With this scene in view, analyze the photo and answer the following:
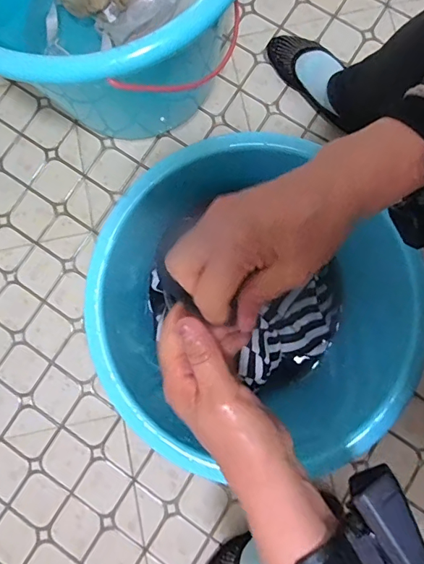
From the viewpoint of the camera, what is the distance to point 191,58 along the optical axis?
67.4 centimetres

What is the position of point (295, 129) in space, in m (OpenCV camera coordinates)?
(0.147, -0.272, 0.745)

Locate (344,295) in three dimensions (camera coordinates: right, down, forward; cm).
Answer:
(19.1, 1.4, 65.7)

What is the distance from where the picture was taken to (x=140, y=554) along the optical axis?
776 mm

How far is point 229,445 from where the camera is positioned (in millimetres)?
295

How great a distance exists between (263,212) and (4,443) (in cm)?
71.2

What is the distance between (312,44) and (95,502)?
2.782ft

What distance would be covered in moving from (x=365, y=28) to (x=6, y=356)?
33.97 inches

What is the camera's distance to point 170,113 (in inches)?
28.61

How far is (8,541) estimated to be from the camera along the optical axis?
2.579 ft

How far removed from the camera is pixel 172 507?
778mm

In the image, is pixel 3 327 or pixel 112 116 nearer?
pixel 112 116

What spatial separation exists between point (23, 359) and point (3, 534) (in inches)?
10.53

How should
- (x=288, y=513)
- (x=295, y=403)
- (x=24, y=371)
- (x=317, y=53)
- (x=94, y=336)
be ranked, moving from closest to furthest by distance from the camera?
(x=288, y=513), (x=94, y=336), (x=295, y=403), (x=317, y=53), (x=24, y=371)

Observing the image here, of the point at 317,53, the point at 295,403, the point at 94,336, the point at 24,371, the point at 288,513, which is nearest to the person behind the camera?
the point at 288,513

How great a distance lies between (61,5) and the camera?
26.50 inches

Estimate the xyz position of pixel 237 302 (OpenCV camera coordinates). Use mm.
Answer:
(17, 11, 301)

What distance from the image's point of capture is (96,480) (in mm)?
778

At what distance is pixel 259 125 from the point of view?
29.61 inches

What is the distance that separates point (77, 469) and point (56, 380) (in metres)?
0.144

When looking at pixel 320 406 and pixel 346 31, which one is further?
pixel 346 31

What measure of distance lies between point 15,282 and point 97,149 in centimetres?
27.1

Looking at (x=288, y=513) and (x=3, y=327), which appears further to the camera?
(x=3, y=327)
